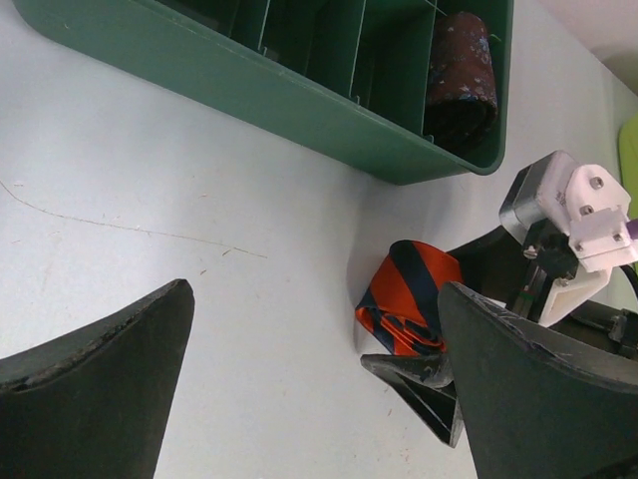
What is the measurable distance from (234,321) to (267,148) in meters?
0.119

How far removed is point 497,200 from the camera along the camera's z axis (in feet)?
1.412

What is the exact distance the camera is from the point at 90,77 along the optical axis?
240mm

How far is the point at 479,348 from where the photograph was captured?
112 millimetres

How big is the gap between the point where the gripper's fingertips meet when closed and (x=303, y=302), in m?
0.150

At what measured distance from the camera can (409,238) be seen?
0.357 meters

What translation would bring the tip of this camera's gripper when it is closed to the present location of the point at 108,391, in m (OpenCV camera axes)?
(-0.043, 0.015, -0.058)

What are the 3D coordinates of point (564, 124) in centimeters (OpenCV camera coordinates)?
(29.9, -14.0, 51.9)

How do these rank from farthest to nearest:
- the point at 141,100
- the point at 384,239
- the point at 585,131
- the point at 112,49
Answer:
the point at 585,131, the point at 384,239, the point at 141,100, the point at 112,49

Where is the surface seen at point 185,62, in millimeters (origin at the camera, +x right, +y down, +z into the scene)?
(-69, -92, 222)

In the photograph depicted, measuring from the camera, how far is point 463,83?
276mm

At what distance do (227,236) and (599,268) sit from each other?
0.200 metres

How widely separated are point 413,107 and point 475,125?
46 mm

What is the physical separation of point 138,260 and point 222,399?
0.097 m

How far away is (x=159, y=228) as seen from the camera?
25.1 cm

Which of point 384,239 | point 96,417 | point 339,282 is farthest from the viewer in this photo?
point 384,239

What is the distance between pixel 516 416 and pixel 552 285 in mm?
137

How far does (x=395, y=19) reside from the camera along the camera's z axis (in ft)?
1.042

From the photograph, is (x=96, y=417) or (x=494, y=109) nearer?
(x=96, y=417)

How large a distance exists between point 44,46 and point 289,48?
15.6 cm

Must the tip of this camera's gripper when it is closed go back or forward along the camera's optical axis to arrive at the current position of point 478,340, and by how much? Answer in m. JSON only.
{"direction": "back", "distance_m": 0.036}

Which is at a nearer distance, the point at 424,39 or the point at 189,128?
the point at 189,128

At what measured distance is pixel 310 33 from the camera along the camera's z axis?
1.063 feet

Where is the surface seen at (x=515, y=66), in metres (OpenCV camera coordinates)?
(0.219, -0.193, 0.474)

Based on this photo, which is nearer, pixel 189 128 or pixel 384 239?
pixel 189 128

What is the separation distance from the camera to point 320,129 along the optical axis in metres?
0.271

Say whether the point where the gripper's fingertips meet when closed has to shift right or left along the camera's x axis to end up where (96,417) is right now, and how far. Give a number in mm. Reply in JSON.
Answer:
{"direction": "left", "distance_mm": 43}
